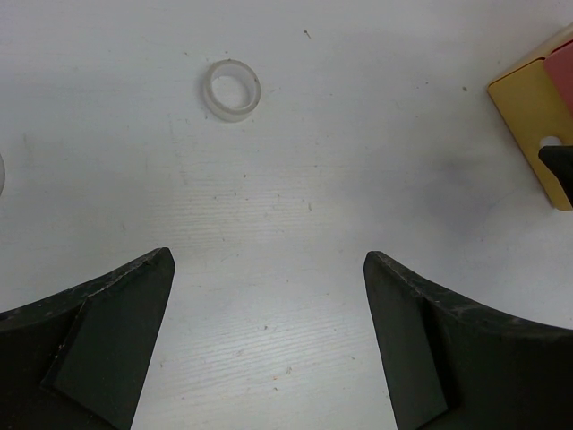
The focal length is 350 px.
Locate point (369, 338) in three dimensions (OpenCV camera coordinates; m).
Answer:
(0.088, 0.118, 0.346)

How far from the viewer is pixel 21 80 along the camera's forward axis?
0.27 metres

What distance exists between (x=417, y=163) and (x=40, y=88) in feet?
1.18

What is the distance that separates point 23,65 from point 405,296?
0.33 meters

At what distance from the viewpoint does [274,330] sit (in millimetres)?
317

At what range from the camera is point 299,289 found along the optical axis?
32.8cm

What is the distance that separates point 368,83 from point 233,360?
12.09 inches

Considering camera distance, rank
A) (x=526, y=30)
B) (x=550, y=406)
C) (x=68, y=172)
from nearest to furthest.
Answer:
(x=550, y=406) → (x=68, y=172) → (x=526, y=30)

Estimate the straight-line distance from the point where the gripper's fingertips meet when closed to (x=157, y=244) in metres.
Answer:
0.17

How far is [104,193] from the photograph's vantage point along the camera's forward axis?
0.930ft

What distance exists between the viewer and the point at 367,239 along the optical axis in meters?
0.36

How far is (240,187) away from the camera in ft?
1.05

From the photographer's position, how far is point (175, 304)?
0.960 ft

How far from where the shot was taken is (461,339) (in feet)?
0.23

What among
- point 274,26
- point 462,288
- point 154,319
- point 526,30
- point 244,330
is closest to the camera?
point 154,319

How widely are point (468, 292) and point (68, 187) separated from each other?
40.9 centimetres

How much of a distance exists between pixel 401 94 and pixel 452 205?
137 mm

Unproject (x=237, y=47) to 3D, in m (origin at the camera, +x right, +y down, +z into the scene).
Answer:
(-0.040, -0.161, 0.331)

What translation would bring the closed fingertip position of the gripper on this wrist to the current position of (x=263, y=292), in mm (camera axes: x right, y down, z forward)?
(-9, 50, 168)

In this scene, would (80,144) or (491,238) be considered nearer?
(80,144)

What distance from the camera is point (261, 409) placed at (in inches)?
12.08

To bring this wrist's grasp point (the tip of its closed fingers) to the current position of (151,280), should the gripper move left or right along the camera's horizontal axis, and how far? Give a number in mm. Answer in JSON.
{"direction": "left", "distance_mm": 42}

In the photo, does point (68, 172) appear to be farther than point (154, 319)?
Yes

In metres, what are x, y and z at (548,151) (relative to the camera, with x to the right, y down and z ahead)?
(0.237, -0.059, 0.306)

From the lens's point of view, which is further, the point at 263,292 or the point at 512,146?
the point at 512,146

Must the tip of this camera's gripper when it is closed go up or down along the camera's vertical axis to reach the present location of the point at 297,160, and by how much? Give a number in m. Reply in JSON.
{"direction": "up", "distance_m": 0.072}

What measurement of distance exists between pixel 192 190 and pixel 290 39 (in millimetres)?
182
